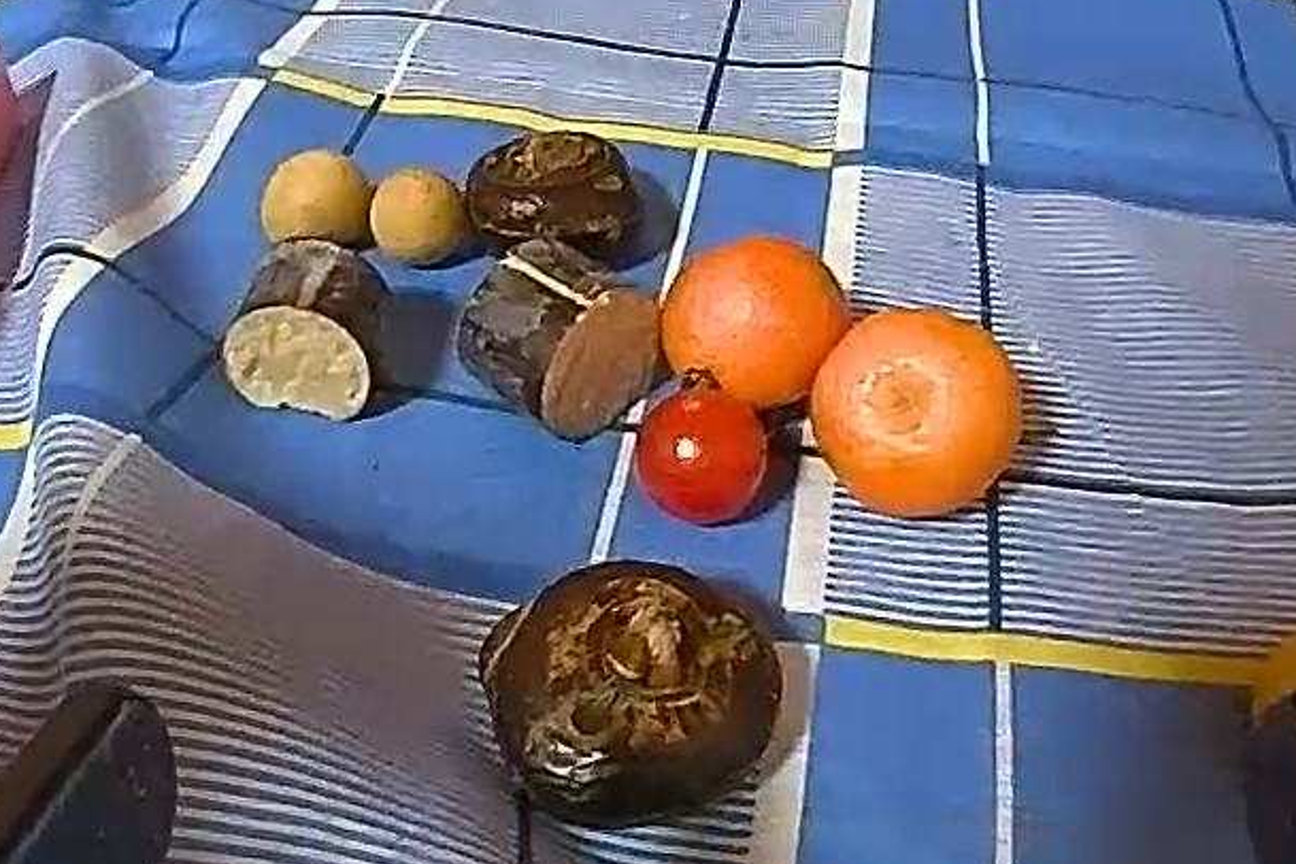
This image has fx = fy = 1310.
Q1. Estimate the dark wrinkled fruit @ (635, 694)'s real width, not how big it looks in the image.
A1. My estimate is 1.9 in.

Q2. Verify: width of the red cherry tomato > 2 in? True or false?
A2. false

